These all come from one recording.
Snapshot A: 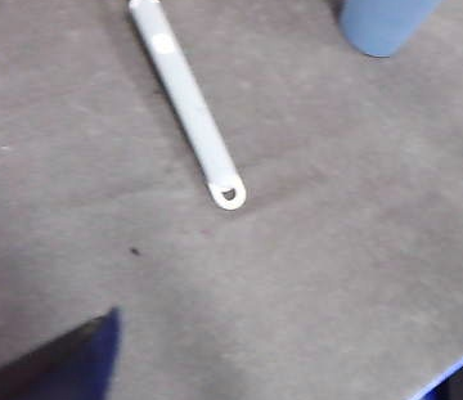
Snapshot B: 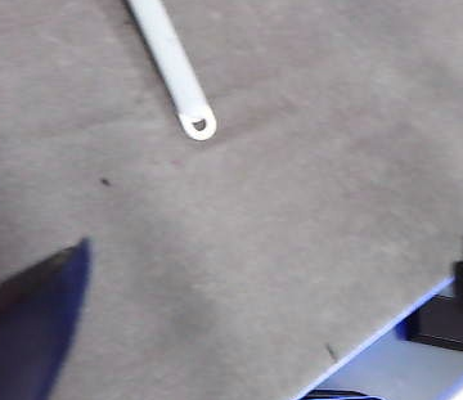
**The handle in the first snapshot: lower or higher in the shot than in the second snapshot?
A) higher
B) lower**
B) lower

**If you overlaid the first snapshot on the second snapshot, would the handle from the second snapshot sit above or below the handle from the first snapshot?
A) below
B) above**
B) above

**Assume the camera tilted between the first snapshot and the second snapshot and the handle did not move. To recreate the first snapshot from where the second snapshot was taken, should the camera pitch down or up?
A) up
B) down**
A) up

